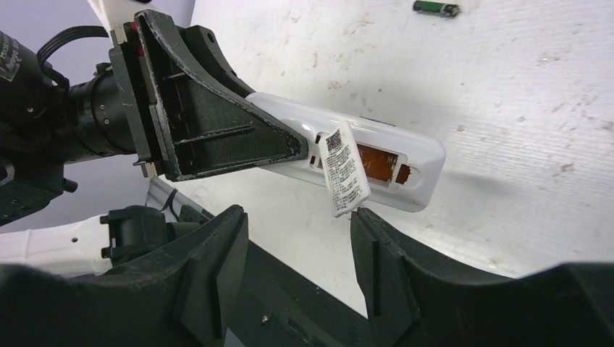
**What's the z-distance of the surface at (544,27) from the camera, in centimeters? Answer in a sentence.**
In this image, the depth of the surface at (544,27) is roughly 22.9 cm.

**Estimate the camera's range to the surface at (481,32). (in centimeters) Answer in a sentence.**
Looking through the camera, the surface at (481,32) is about 26.0 cm away.

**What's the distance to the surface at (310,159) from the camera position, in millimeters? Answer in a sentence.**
The distance from the camera to the surface at (310,159) is 196 mm.

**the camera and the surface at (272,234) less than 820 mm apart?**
yep

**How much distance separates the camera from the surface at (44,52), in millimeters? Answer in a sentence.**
The camera is separated from the surface at (44,52) by 199 mm.

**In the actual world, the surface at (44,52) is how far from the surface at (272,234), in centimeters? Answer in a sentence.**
The estimated distance from the surface at (272,234) to the surface at (44,52) is 29.6 cm.

